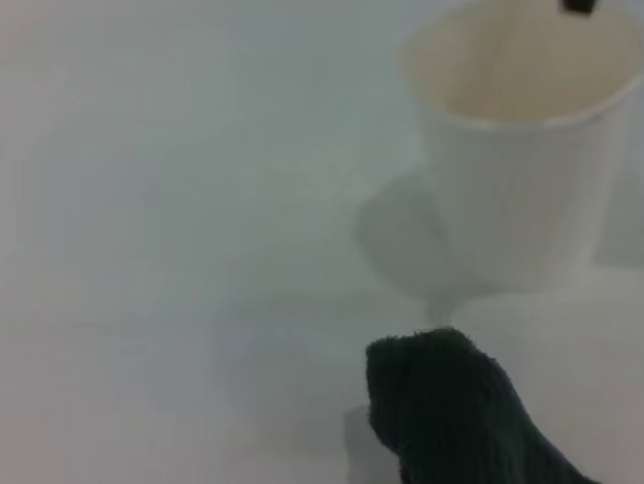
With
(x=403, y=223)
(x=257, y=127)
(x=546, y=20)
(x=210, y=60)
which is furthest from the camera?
(x=210, y=60)

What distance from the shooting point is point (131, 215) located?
1.114 ft

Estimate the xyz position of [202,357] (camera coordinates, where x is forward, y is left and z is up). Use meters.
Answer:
(0.283, 0.042, -0.040)

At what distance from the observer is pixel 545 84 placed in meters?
0.270

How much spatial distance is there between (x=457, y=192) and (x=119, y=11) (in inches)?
11.49

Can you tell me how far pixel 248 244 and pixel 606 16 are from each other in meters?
0.151

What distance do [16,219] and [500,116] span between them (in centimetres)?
20.8

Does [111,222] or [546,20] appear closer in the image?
[546,20]

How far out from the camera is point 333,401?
263mm

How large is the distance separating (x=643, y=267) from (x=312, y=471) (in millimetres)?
133

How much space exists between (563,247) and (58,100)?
0.878ft

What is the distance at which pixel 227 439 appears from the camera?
10.17 inches

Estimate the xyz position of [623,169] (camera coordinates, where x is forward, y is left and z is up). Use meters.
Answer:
(0.316, -0.116, 0.028)

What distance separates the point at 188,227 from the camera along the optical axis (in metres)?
0.329

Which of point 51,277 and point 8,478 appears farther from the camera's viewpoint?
point 51,277

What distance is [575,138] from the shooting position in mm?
220

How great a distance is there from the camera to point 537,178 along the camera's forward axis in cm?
23.1

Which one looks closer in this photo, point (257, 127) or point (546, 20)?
point (546, 20)

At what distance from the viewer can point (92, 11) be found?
468 millimetres

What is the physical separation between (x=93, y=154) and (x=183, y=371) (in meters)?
0.139

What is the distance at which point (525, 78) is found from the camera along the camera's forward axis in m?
0.273

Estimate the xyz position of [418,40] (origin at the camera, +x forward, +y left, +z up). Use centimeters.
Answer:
(25.7, -3.0, 6.4)

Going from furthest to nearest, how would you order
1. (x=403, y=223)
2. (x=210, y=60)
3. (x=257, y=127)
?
(x=210, y=60) → (x=257, y=127) → (x=403, y=223)
